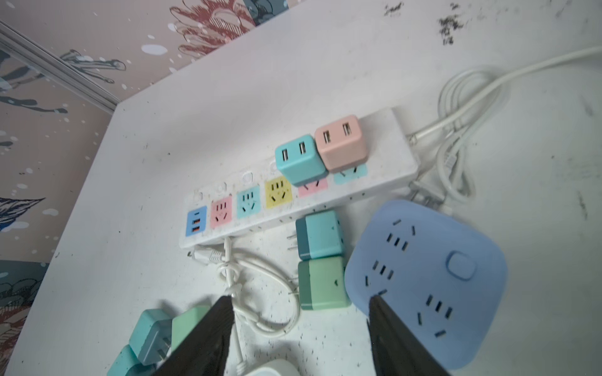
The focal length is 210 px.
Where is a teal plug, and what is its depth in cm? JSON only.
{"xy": [299, 163], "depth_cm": 19.8}
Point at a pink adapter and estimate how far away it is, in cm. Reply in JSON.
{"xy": [339, 137], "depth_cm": 18.3}
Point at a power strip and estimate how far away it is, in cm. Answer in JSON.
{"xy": [245, 204], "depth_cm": 26.0}
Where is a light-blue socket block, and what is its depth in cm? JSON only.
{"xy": [126, 358], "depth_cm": 25.5}
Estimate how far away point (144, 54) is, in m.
0.569
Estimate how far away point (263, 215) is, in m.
0.243
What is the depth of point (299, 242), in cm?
21.8
